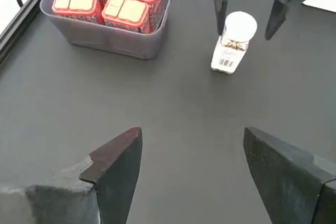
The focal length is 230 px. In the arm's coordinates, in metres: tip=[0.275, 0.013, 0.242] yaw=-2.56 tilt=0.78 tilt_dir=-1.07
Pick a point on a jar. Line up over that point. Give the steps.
Jar: pixel (232, 41)
Going straight down, the gripper lands at: (165, 183)
Gap right in the picture ≈ 0.086 m
Gap up in the picture ≈ 0.180 m
Picture right, in the arm's axes = (cos(yaw), sin(yaw)) = (cos(-2.56), sin(-2.56)) = (-0.836, -0.549)
Picture up, in the arm's axes = (-sin(yaw), cos(yaw)) = (0.549, -0.836)
Move = gap right * picture right + gap up * picture up = 0.086 * (-0.836, -0.549) + 0.180 * (0.549, -0.836) = (0.027, -0.198) m
New position = tip + move = (0.275, 0.013) + (0.027, -0.198) = (0.302, -0.185) m
Distance to move = sqrt(0.027^2 + (-0.198)^2) = 0.200 m
Already lined up (within 0.02 m)? 0.200 >= 0.02, so no
